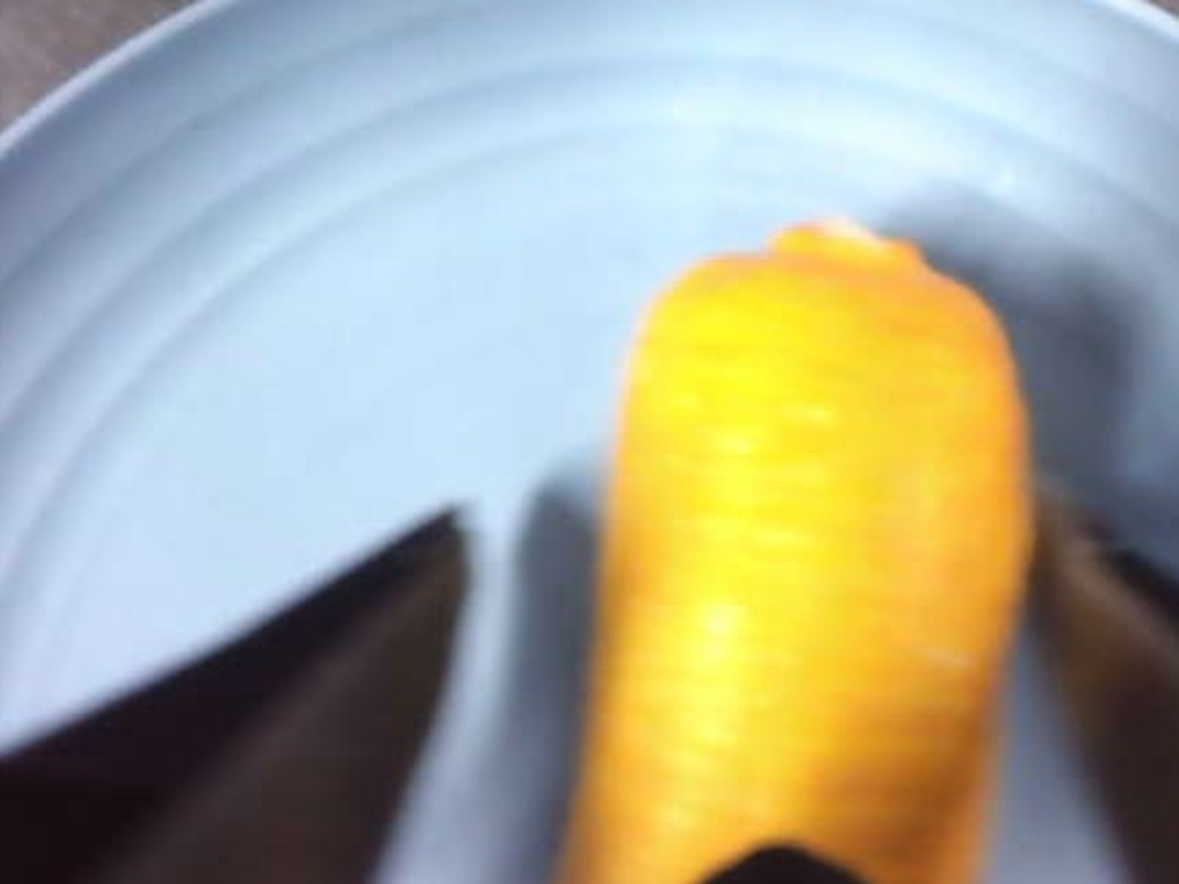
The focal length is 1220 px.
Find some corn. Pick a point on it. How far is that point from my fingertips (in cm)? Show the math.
Where the fingertips would meet: at (758, 534), depth ≈ 13.4 cm
Corn: at (807, 571), depth ≈ 9.9 cm
Forward = object depth - fingertip depth = 9.9 - 13.4 = -3.5 cm
Right of the fingertips ≈ 0.4 cm
Down from the fingertips ≈ -0.4 cm
Total distance = √(forward² + right² + down²) = √((-3.5)² + 0.4² + (-0.4)²) = 3.5 cm
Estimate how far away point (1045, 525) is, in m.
0.13
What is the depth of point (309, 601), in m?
0.10
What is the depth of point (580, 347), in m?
0.14
